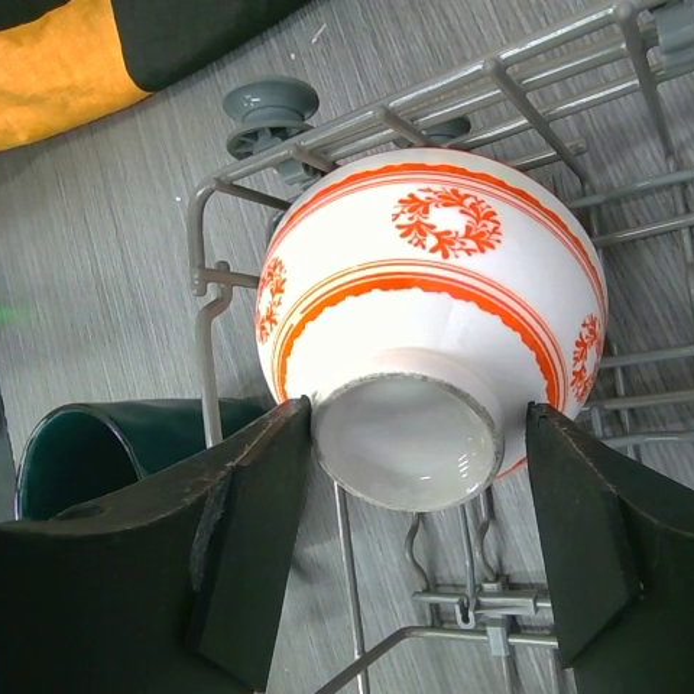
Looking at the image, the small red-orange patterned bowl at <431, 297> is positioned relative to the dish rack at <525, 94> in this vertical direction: down.
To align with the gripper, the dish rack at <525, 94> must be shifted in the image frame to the left.
